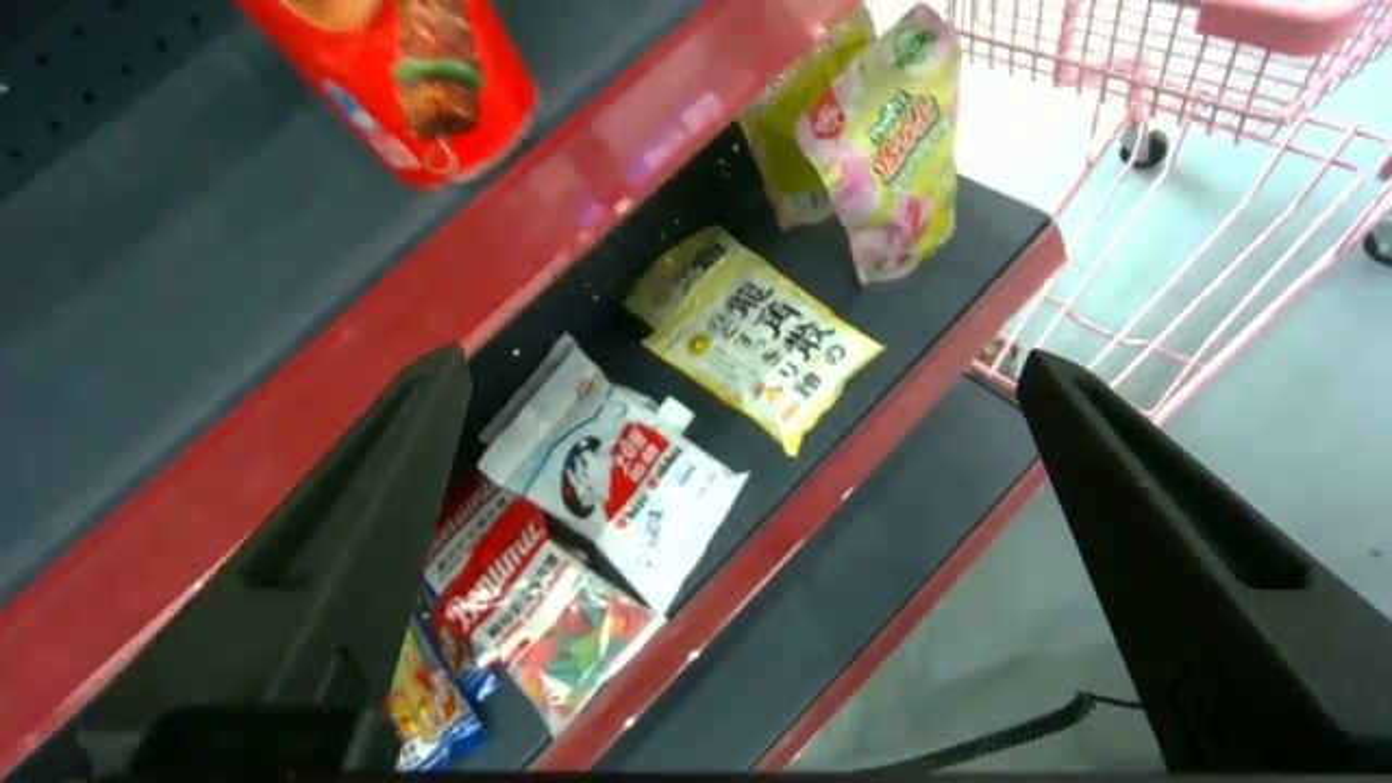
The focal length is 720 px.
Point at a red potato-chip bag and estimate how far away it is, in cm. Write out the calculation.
Pixel: (549, 620)
Opposite edges: (474, 555), (609, 678)
Size in the image = sqrt((609 - 474)**2 + (678 - 555)**2) = 183 px
Actual size ~ 16.1 cm
Depth = focal length * actual size / size in the image = 720 * 16.1 / 183 = 63.3 cm
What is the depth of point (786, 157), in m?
0.665
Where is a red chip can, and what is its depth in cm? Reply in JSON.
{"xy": [414, 64], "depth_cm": 22.8}
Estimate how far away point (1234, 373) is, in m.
1.058
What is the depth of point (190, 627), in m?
0.073
